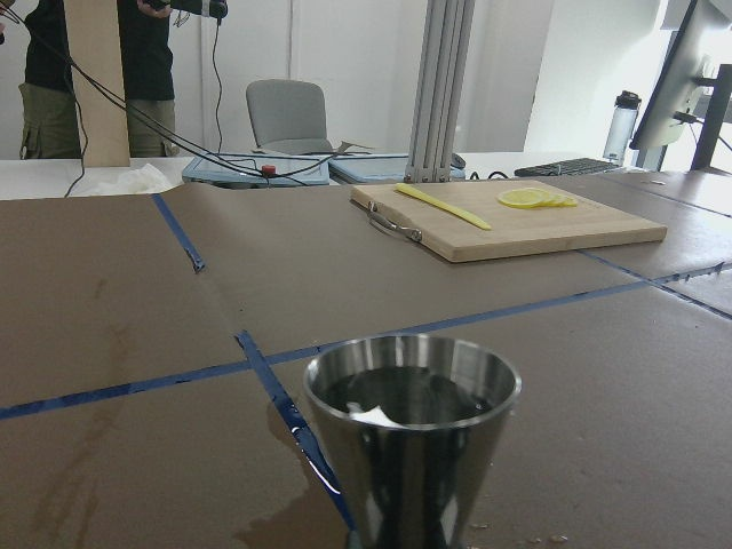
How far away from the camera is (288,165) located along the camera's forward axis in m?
1.191

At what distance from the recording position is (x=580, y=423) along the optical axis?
1.022ft

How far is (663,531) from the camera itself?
0.797ft

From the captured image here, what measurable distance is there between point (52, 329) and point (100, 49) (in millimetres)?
940

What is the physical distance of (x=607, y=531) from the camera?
0.240 metres

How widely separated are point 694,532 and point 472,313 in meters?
0.218

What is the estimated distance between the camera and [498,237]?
560 mm

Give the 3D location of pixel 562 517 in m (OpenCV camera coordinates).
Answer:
(0.090, 0.111, 0.245)

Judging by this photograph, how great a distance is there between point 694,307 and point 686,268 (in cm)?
11.8

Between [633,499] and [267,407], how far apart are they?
194mm

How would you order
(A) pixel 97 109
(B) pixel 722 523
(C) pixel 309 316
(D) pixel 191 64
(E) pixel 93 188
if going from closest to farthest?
(B) pixel 722 523 → (C) pixel 309 316 → (E) pixel 93 188 → (A) pixel 97 109 → (D) pixel 191 64

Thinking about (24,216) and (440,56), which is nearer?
(24,216)

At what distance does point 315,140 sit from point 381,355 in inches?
90.96

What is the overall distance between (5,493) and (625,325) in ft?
1.402

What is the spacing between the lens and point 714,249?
0.658m

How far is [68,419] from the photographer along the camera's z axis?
0.906ft

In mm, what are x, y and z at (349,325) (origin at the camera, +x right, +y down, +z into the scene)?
(-13, 36, 396)

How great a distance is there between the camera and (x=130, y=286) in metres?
0.423

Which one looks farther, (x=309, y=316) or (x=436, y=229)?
(x=436, y=229)

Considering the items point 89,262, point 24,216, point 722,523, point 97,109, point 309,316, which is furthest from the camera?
point 97,109

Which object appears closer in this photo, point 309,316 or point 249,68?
point 309,316

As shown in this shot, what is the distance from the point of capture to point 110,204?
0.604m

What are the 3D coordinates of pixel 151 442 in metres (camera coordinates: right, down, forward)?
(-0.108, 0.083, 0.267)
